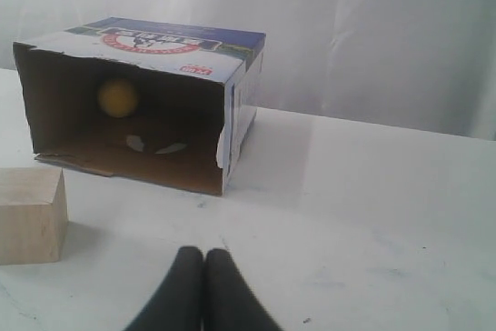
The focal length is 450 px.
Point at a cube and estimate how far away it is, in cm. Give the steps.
Position in the image: (21, 215)
Endpoints: (19, 168), (22, 264)
Size in pixels = √((22 − 19)² + (264 − 168)²) = 96 px
Physical size ≈ 8.1 cm
Distance from the camera = focal length × physical size / size in pixels = 450 × 8.1 / 96 = 38.0 cm
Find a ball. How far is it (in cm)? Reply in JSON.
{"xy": [116, 97], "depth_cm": 60.4}
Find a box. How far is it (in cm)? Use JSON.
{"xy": [188, 55], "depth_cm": 46.5}
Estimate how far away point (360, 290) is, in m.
0.36
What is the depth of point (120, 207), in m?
0.45
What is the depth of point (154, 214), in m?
0.45
